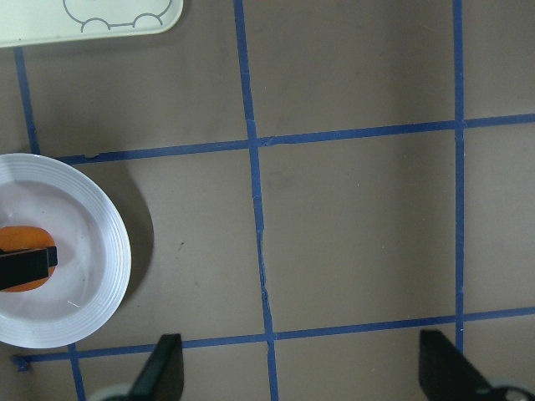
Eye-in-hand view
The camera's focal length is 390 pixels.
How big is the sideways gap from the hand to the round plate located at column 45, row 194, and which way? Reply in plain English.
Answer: The lateral move that lines the hand up with the round plate located at column 45, row 194 is 263 millimeters to the left.
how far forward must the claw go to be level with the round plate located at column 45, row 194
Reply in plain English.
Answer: To be level with the round plate located at column 45, row 194, the gripper must still advance 277 millimeters.
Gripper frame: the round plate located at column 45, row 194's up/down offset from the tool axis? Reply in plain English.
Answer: The TCP, moving up or down in the tool frame to center on the round plate located at column 45, row 194, needs to go 40 millimeters up.
